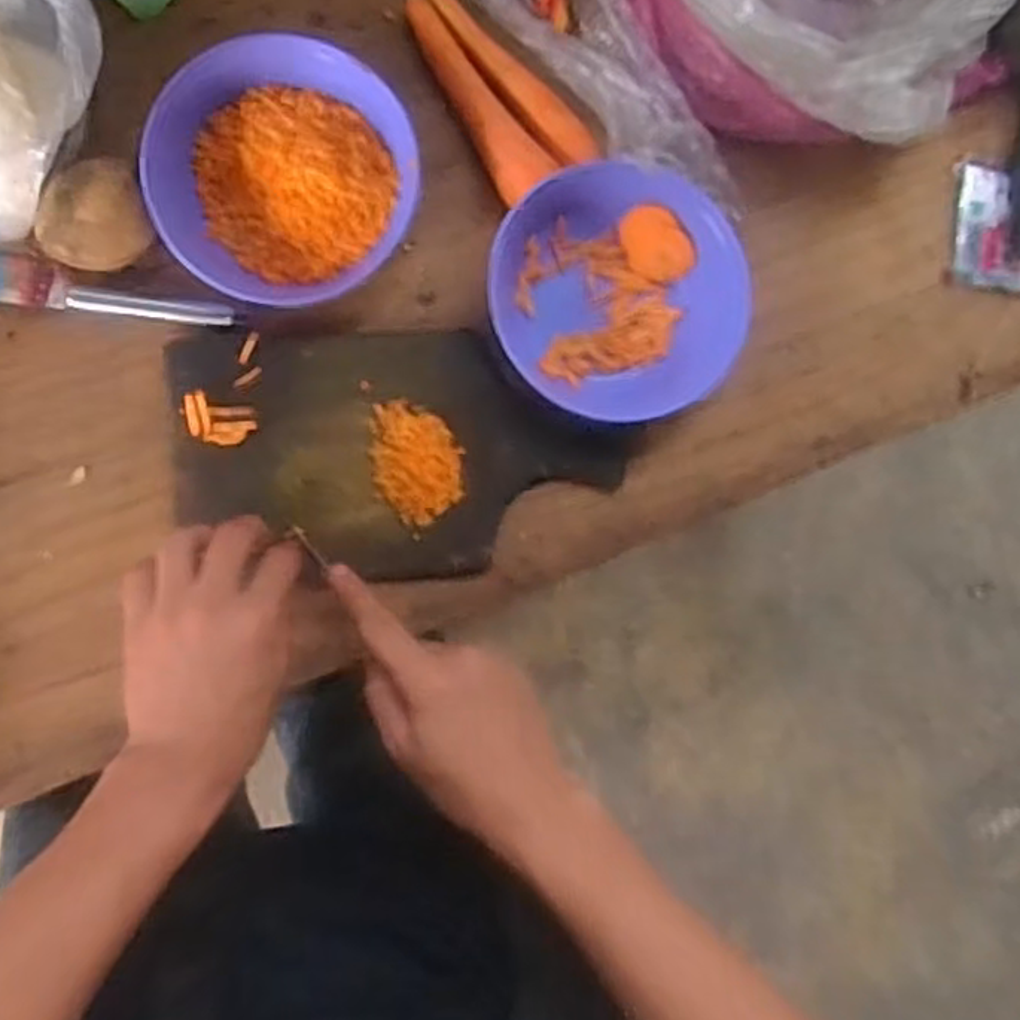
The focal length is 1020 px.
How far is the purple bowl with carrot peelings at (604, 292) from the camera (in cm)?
59.4
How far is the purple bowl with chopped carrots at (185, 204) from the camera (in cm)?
56.8
